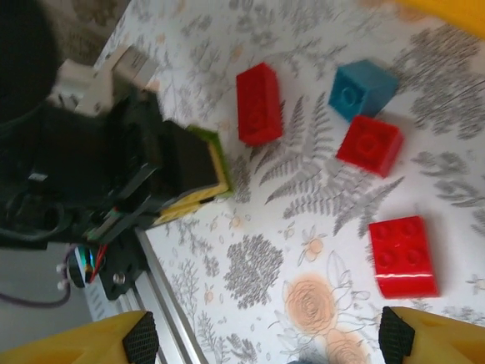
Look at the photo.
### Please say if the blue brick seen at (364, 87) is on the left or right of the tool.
right

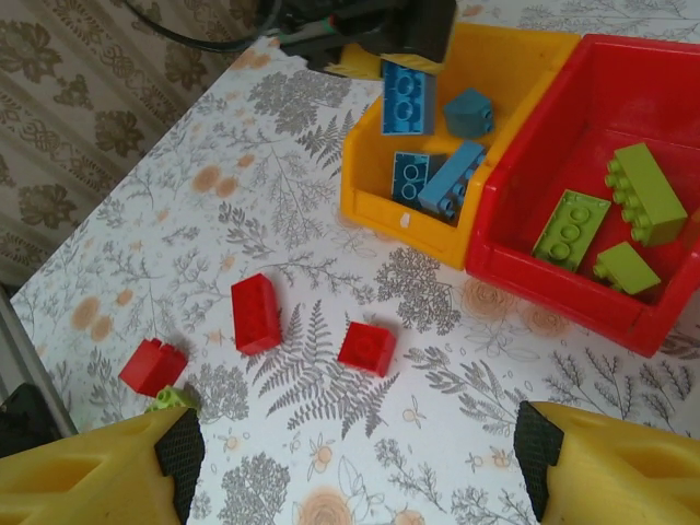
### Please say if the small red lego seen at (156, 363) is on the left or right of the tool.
left

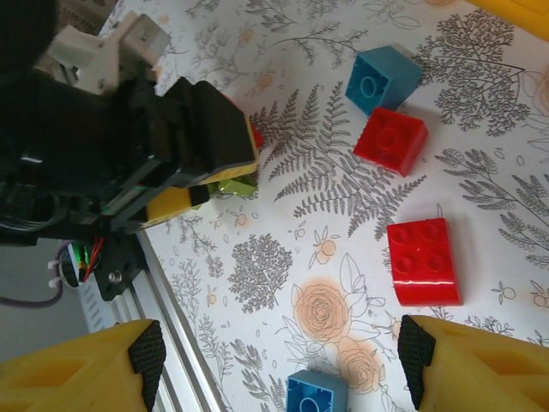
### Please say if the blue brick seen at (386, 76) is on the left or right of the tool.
right

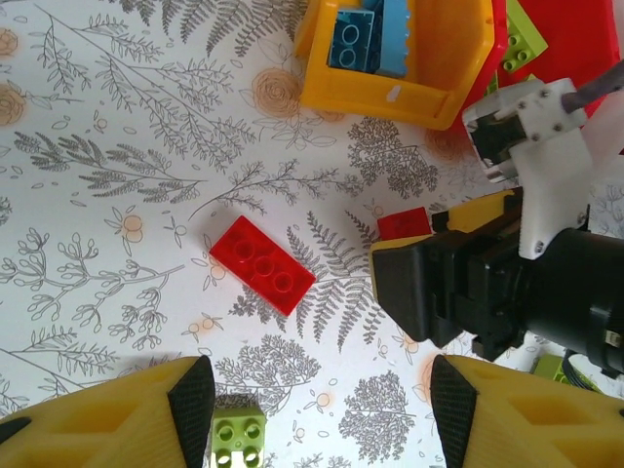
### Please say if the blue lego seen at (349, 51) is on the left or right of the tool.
right

